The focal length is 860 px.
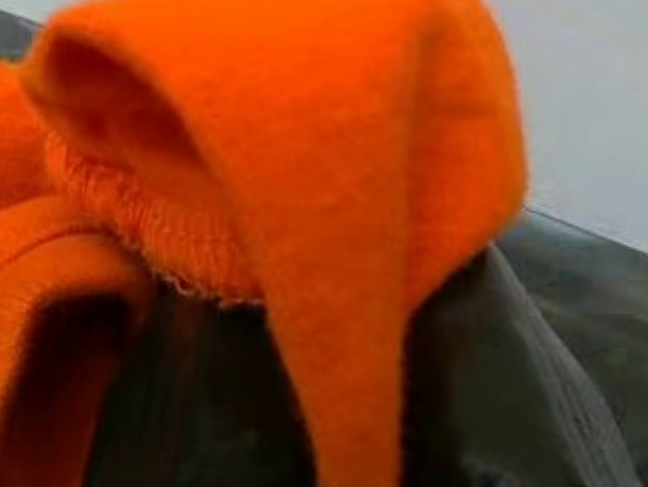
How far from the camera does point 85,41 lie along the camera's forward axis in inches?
2.40

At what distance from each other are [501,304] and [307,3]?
26 millimetres

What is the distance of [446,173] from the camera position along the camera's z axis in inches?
2.55

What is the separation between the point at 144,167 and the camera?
68 millimetres

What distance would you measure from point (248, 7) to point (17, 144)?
55 millimetres

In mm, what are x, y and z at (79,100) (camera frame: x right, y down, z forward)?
(-20, -12, 67)

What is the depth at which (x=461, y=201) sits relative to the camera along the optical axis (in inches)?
2.57

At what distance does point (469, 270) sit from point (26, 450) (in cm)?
4.1

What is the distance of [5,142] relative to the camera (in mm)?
104

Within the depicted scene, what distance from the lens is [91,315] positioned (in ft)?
0.239

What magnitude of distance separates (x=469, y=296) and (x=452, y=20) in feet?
0.067

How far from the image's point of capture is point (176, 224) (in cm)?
6.6

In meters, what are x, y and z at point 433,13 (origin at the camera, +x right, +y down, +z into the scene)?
(0.008, -0.017, 0.062)

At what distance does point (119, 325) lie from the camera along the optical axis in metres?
0.074

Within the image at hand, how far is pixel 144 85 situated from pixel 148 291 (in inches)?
0.73

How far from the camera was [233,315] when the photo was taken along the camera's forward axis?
62 millimetres

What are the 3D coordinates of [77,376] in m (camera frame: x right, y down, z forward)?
(-0.022, 0.012, 0.076)

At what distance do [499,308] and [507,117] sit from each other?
0.015 metres
